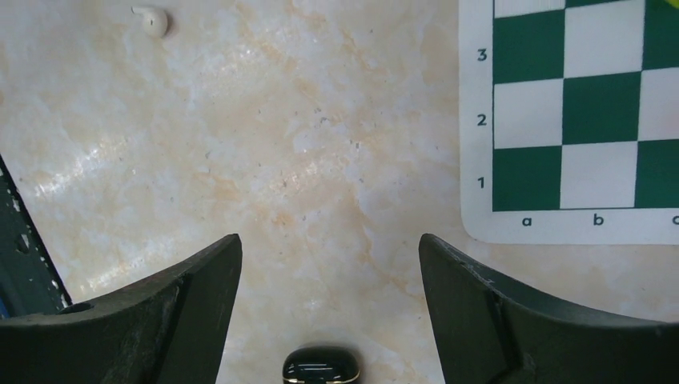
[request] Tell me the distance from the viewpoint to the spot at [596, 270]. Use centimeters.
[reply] 20.0
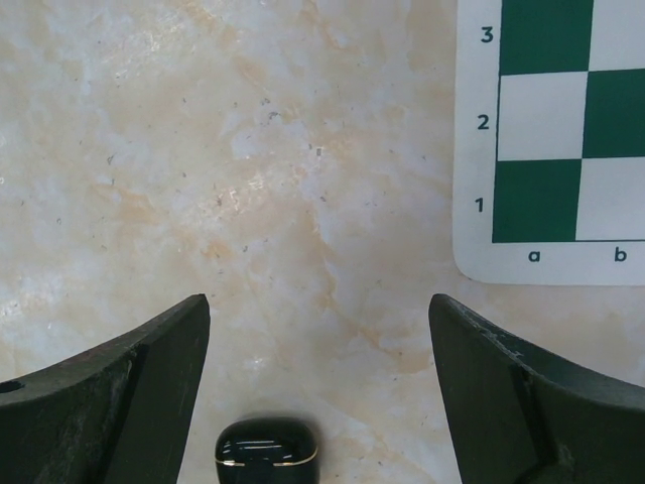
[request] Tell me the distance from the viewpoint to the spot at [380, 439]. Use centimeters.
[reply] 22.7
